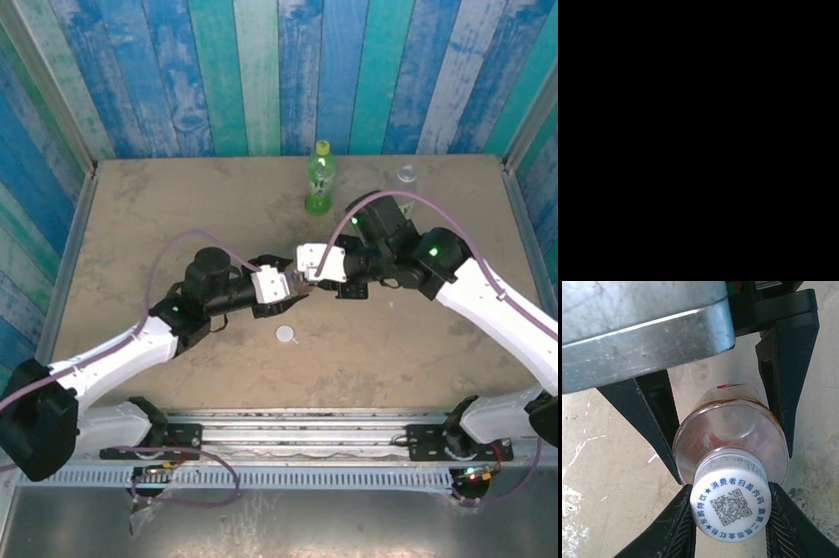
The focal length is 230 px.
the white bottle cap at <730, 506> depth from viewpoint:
7.8cm.
